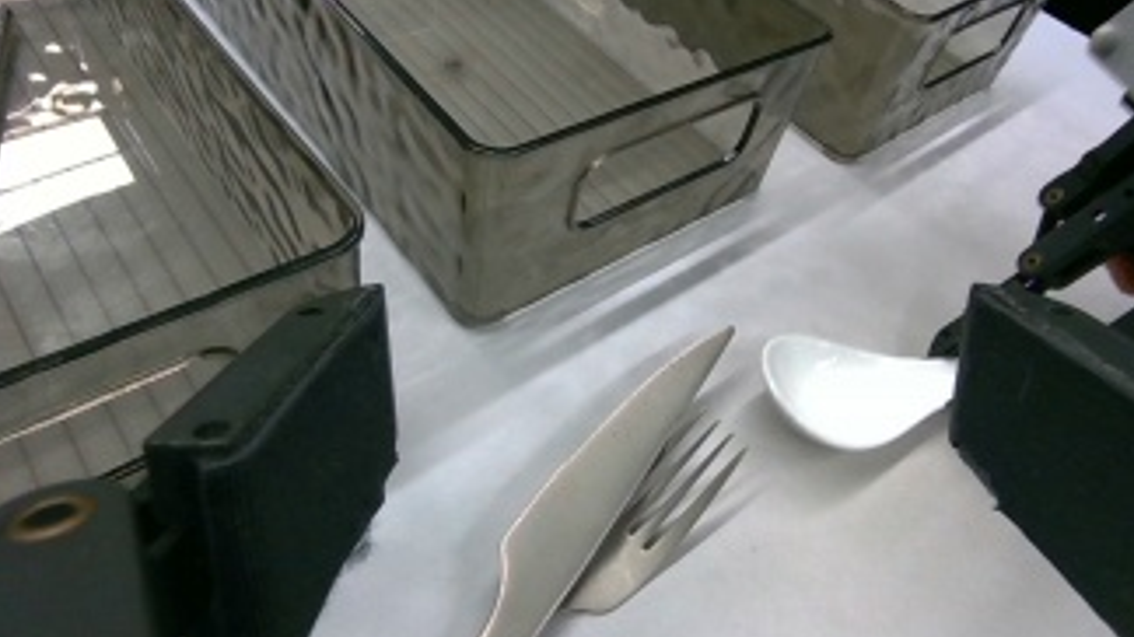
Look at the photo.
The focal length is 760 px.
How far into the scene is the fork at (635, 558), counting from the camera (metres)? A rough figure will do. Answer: 0.21
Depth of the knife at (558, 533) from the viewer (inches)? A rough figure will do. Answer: 8
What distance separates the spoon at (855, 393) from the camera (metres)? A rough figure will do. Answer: 0.25
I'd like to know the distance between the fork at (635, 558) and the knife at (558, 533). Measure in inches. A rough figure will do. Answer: 1
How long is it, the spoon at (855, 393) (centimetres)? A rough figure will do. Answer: 6
